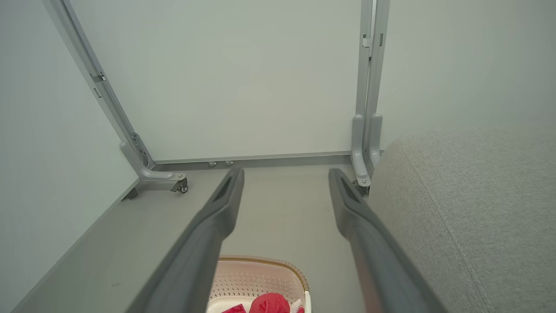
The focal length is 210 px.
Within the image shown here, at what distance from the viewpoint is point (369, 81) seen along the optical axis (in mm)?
727

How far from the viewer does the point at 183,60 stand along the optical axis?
755 millimetres

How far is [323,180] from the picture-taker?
869 millimetres

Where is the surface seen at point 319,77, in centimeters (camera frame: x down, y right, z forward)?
(-27.1, 14.5, 73.9)

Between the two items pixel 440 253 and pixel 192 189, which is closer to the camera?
pixel 440 253

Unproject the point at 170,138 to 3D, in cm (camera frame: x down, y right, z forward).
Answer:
(-7.6, -48.4, 95.1)

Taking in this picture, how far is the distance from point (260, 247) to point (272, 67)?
59.8 cm

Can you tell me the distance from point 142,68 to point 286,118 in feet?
1.881

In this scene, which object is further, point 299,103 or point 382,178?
point 299,103

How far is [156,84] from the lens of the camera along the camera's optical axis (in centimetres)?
81.6

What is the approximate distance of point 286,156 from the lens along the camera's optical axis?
93.4 cm

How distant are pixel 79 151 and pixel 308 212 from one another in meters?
0.795

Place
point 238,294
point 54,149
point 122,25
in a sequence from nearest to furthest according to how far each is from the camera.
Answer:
point 238,294, point 54,149, point 122,25

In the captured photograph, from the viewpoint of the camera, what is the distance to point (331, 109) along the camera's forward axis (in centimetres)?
79.8

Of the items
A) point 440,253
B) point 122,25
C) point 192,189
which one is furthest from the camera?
point 192,189

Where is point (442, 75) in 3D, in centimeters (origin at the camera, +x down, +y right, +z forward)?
(-26.1, 54.1, 68.2)

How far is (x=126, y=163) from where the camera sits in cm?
85.7

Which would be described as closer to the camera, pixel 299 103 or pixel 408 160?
pixel 408 160

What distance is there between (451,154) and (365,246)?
392 millimetres

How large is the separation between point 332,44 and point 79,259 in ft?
3.727

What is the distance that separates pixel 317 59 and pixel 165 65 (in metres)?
0.550

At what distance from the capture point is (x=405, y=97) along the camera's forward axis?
0.735 m

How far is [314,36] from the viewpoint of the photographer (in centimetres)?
67.2
